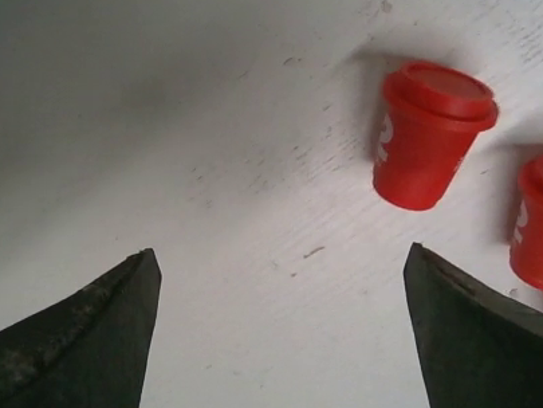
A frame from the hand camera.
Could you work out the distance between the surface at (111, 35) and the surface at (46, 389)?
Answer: 13.7 cm
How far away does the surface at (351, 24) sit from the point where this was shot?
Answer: 17.4 cm
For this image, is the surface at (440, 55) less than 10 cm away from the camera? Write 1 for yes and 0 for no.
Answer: 0
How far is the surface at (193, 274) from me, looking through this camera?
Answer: 22.3 cm
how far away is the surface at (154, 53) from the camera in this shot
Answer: 18.2 cm
